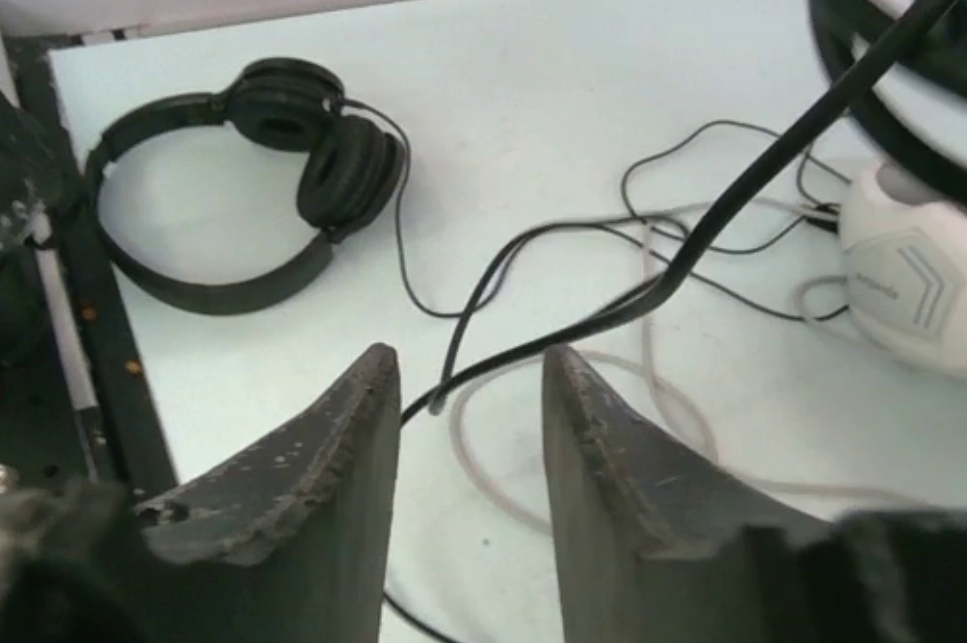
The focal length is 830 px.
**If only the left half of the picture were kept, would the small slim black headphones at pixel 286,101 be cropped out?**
No

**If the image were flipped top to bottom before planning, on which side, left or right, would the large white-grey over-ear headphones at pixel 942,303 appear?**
Right

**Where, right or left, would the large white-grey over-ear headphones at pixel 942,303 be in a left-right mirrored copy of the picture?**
Left

